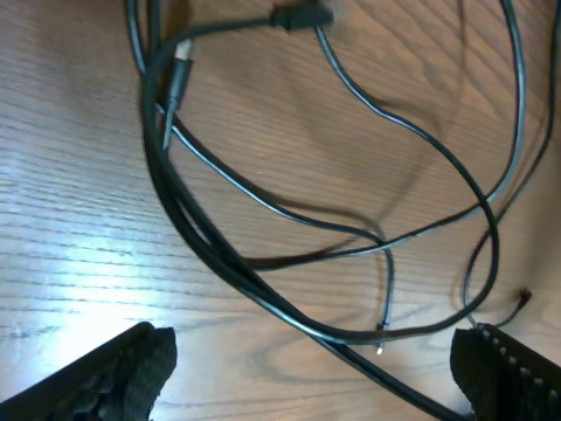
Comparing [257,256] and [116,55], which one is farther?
[257,256]

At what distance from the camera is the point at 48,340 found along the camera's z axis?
0.205 metres

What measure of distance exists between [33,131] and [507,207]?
377 millimetres

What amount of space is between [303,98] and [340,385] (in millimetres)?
257

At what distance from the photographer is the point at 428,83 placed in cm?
24.9

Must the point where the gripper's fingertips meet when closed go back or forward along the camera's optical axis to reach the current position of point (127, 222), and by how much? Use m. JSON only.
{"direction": "forward", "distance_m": 0.104}

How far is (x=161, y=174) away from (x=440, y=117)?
194mm

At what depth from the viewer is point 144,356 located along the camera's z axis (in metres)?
0.091

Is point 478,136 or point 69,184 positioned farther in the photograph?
point 478,136

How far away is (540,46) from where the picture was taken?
28.6cm

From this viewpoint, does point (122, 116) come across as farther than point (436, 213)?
No

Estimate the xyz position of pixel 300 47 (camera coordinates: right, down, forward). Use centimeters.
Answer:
(1.1, -8.7, 20.2)

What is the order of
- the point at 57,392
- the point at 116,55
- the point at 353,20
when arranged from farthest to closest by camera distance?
the point at 353,20
the point at 116,55
the point at 57,392

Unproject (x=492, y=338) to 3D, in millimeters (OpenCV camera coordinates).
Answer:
(47, 29, 80)

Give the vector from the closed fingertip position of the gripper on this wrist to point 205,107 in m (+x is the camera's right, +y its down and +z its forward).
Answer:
(-0.045, -0.085, 0.098)

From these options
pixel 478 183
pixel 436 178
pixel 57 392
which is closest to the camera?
pixel 57 392

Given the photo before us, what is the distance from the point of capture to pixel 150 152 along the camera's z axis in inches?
7.46

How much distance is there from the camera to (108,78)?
0.171m

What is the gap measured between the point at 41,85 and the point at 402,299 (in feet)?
0.971

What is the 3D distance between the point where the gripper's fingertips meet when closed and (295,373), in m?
0.230

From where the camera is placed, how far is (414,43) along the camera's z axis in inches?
9.13

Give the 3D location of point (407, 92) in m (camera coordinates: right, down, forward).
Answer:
(0.084, -0.078, 0.244)

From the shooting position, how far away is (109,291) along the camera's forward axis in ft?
0.686

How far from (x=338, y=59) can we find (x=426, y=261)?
0.647 feet

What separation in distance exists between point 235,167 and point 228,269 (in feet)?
0.206

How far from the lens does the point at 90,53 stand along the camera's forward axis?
0.164m

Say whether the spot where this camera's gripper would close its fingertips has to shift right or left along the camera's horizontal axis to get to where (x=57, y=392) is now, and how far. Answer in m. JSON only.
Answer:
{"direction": "left", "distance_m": 0.044}
